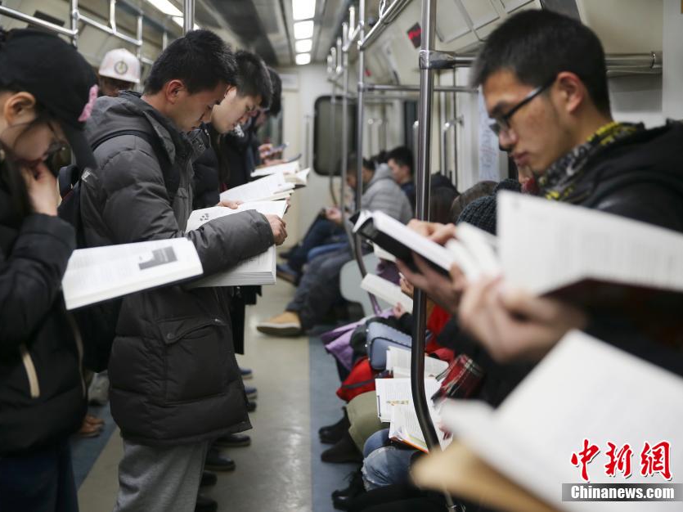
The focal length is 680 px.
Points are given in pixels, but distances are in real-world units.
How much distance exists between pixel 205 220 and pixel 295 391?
8.47 feet

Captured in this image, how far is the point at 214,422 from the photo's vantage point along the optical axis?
214 cm

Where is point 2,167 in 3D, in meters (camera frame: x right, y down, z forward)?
(-0.70, -0.18, 1.39)

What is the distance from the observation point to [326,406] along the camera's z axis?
4436mm

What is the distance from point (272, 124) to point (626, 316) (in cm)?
1064

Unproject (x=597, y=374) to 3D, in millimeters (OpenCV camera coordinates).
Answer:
(316, 146, 847)

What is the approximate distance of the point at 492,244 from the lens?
1204mm

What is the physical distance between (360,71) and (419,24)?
1.45 meters

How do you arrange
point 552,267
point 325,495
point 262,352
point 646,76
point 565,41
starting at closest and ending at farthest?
point 552,267
point 565,41
point 646,76
point 325,495
point 262,352

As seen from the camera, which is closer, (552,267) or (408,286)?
(552,267)

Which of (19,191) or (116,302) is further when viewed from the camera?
(116,302)

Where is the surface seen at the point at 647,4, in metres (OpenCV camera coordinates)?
(1.05, -0.86, 2.35)

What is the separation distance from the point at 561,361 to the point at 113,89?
4.26 meters

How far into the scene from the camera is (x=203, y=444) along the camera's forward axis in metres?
2.25

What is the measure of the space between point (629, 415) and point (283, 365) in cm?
462

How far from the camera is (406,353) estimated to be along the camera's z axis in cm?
311

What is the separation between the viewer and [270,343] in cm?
595

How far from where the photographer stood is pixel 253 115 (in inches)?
158

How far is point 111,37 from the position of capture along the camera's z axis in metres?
5.39

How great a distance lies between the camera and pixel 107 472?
333 centimetres

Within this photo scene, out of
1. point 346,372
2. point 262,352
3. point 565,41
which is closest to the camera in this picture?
point 565,41

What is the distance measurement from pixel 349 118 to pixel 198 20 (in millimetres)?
5426

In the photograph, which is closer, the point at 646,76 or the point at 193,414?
the point at 193,414
